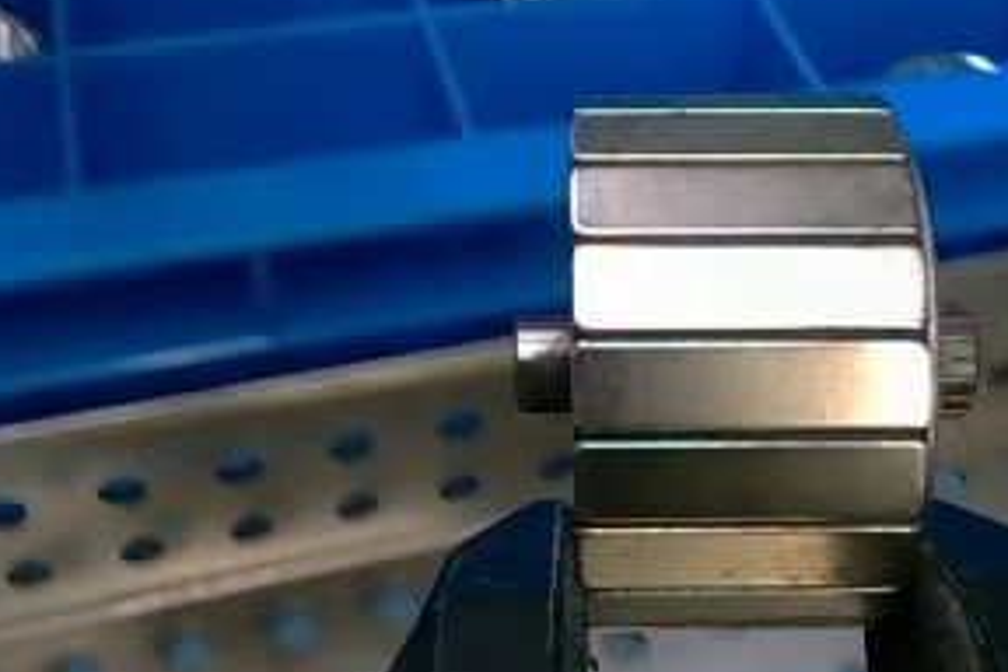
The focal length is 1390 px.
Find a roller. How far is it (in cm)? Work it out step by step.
Position in the image: (740, 358)
Edge pixels: (747, 103), (747, 621)
Apparent span = 621 − 103 = 518 px
Physical span ≈ 3.6 cm
Depth = focal length × physical span ÷ apparent span = 1390 × 3.6 ÷ 518 = 9.7 cm
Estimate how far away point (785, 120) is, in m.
0.097
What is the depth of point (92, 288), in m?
0.167
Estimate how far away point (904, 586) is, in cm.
9.2
